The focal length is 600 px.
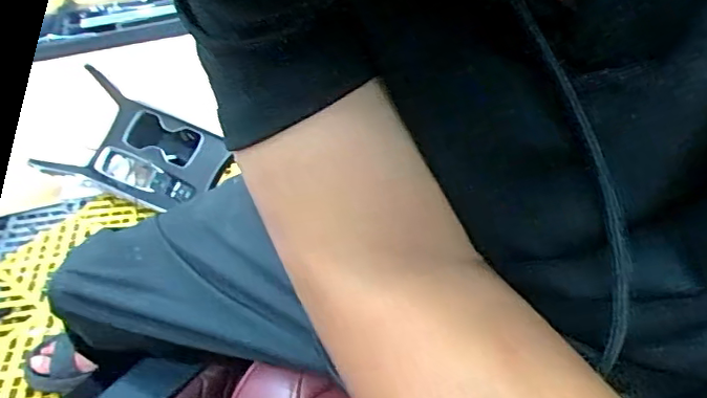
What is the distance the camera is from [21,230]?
4.525 ft

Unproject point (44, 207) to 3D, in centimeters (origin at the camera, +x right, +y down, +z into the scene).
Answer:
(-72.9, 2.1, 141.8)

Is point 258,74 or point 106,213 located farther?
point 106,213

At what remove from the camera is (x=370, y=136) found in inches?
9.30

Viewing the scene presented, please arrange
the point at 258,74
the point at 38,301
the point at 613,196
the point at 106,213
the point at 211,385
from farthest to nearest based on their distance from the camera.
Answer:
the point at 106,213 → the point at 38,301 → the point at 211,385 → the point at 258,74 → the point at 613,196

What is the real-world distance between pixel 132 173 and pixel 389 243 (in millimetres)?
1325

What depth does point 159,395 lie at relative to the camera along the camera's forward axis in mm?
647

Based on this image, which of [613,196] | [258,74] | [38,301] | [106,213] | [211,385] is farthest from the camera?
[106,213]

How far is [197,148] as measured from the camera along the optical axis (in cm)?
142.1

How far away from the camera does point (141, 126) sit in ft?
4.830

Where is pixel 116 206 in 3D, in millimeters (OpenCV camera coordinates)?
(-550, 18, 1396)

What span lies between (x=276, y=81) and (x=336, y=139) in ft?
0.111

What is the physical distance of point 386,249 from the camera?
0.232m

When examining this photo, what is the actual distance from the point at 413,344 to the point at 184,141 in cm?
131.6

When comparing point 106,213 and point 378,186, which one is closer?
point 378,186

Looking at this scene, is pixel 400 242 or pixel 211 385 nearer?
pixel 400 242

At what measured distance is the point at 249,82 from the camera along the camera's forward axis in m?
0.243

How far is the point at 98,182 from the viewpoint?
1.450 metres

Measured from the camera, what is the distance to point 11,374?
1.080 metres

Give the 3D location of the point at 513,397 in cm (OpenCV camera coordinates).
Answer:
(5.3, 6.6, 20.1)

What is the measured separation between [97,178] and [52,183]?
4.03 inches

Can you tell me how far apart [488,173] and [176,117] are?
1345 mm

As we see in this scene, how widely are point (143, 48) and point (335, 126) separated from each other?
162.0 centimetres
